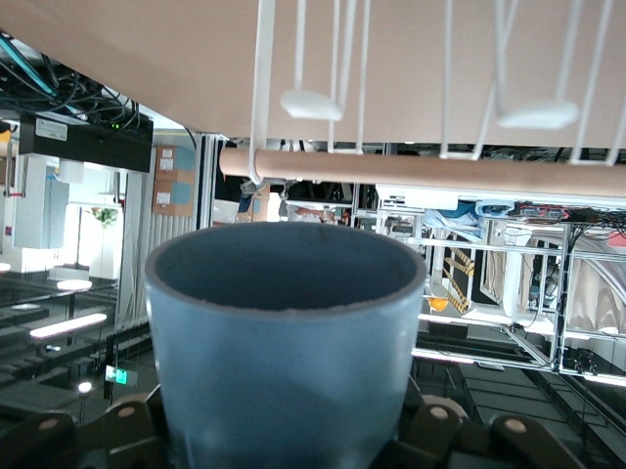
[request] is the wooden rod at (x=421, y=175) nearer to camera compared to pixel (x=48, y=74)
[reply] Yes
[request] Need to know the nearer one: pixel (x=156, y=448) or pixel (x=293, y=42).
[reply] Pixel (x=156, y=448)
[request] Find the distance between pixel (x=350, y=84) and the camera. Measure in metres.
[reply] 0.526 meters
[request] Need to know how much deeper pixel (x=22, y=60) is than pixel (x=494, y=454). Measure in metres.
[reply] 0.399 meters
[request] Let me know the depth of pixel (x=299, y=351). Measure in metres.
[reply] 0.077 meters
